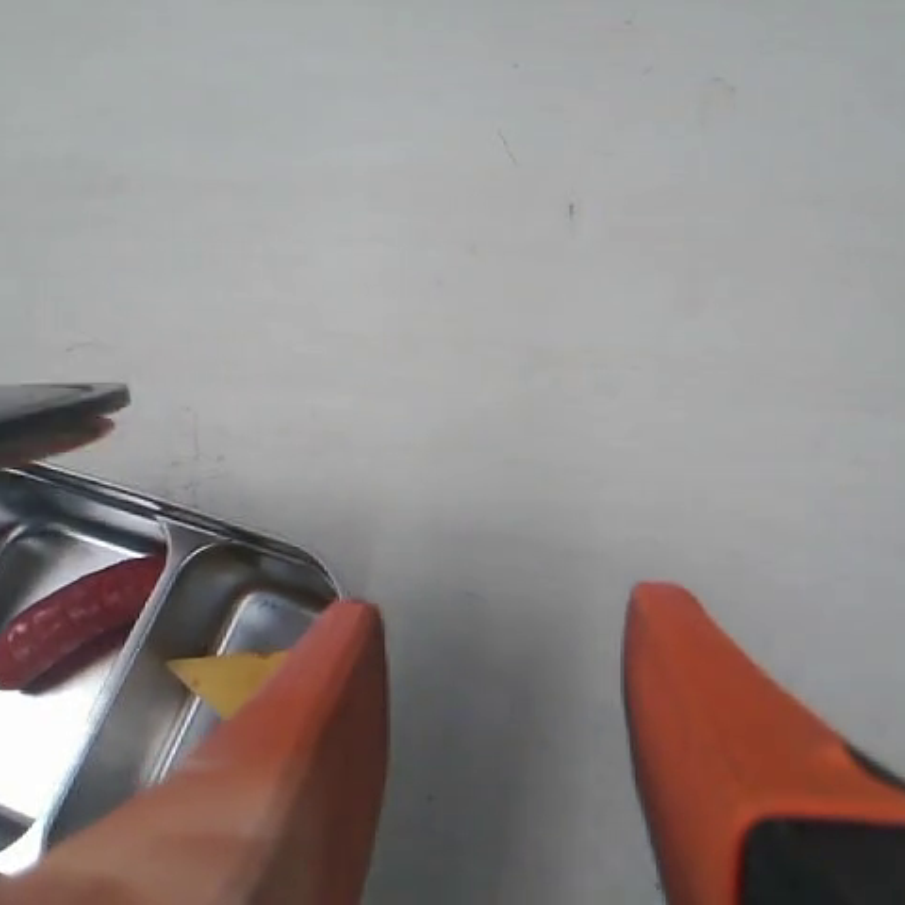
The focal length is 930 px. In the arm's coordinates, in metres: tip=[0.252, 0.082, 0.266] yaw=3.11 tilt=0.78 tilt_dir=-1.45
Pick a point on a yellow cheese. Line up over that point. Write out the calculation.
Yellow cheese: pixel (225, 679)
Where the gripper would land: (587, 775)
Gap right in the picture: about -0.158 m
Gap up in the picture: about 0.037 m
Picture right, in the arm's axes = (cos(yaw), sin(yaw)) = (cos(3.11), sin(3.11)) = (-1.000, 0.032)
Picture up, in the arm's axes = (-sin(yaw), cos(yaw)) = (-0.032, -1.000)
Move = gap right * picture right + gap up * picture up = -0.158 * (-1.000, 0.032) + 0.037 * (-0.032, -1.000) = (0.157, -0.042) m
Goal = tip + move = (0.252, 0.082) + (0.157, -0.042) = (0.409, 0.040) m
Length of the move = sqrt(0.157^2 + (-0.042)^2) = 0.163 m
Lined up already (within 0.02 m)? 0.163 >= 0.02, so no
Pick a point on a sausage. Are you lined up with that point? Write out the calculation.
Sausage: pixel (102, 602)
Where the gripper would land: (587, 775)
Gap right in the picture: about -0.215 m
Gap up in the picture: about 0.070 m
Picture right, in the arm's axes = (cos(yaw), sin(yaw)) = (cos(3.11), sin(3.11)) = (-1.000, 0.032)
Picture up, in the arm's axes = (-sin(yaw), cos(yaw)) = (-0.032, -1.000)
Move = gap right * picture right + gap up * picture up = -0.215 * (-1.000, 0.032) + 0.070 * (-0.032, -1.000) = (0.213, -0.077) m
Goal = tip + move = (0.252, 0.082) + (0.213, -0.077) = (0.465, 0.005) m
Length of the move = sqrt(0.213^2 + (-0.077)^2) = 0.226 m
Lined up (within 0.02 m)? 0.226 >= 0.02, so no
